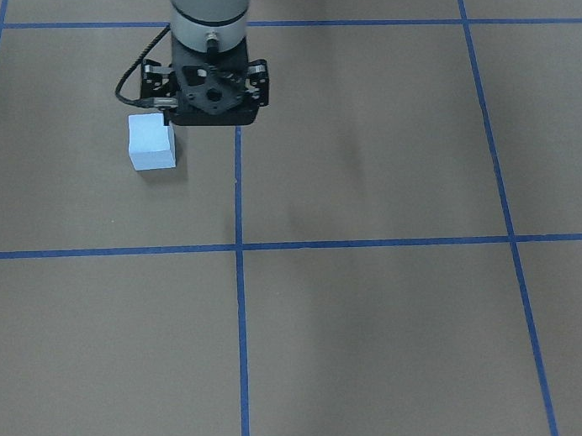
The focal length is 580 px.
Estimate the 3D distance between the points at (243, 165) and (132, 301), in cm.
25.6
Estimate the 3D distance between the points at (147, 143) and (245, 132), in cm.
15.6
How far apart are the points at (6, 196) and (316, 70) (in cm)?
51.9
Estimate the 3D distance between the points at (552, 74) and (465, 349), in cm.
50.0
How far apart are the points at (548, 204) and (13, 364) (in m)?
0.794
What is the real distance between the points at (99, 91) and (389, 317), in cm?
56.3
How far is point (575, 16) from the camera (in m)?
1.037
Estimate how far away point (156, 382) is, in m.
0.754
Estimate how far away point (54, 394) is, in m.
0.746
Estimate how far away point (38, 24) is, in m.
0.975
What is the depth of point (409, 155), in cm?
91.1
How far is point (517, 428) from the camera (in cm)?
74.7
